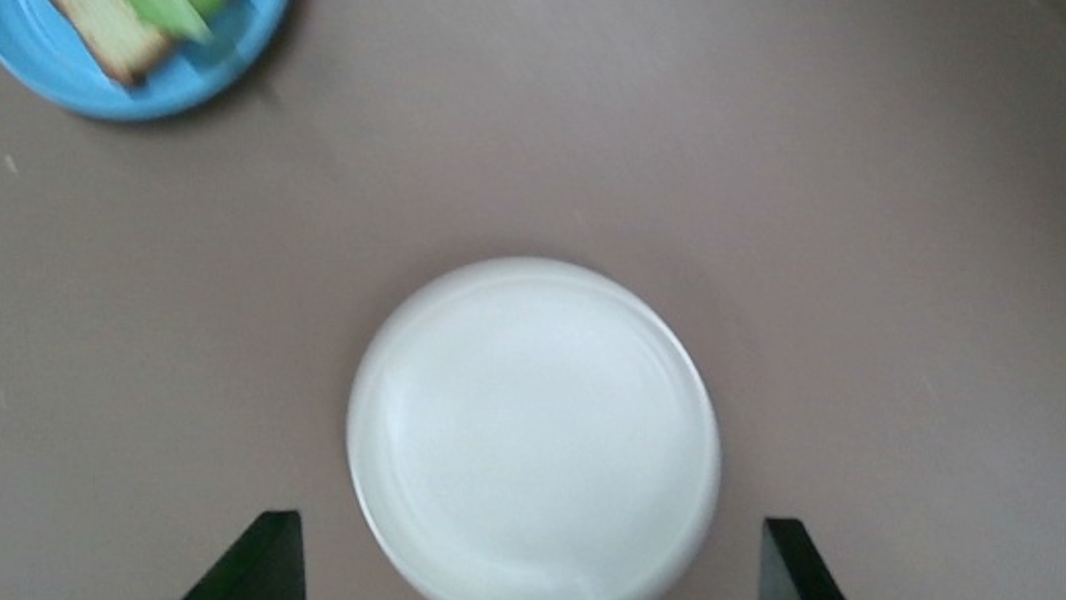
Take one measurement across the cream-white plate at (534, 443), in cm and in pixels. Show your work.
Actual span ≈ 20.2 cm
Edge pixels: (348, 448), (717, 448)
Span in the image = 717 - 348 = 369 px
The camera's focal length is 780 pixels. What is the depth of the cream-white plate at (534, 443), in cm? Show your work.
Depth = focal length · actual span / span in the image = 780 · 20.2 / 369 = 42.7 cm
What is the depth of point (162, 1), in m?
0.42
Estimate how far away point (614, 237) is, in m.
0.44
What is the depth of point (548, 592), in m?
0.43
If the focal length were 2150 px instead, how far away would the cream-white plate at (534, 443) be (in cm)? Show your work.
Depth = focal length · actual span / span in the image = 2150 · 20.2 / 369 = 117.7 cm
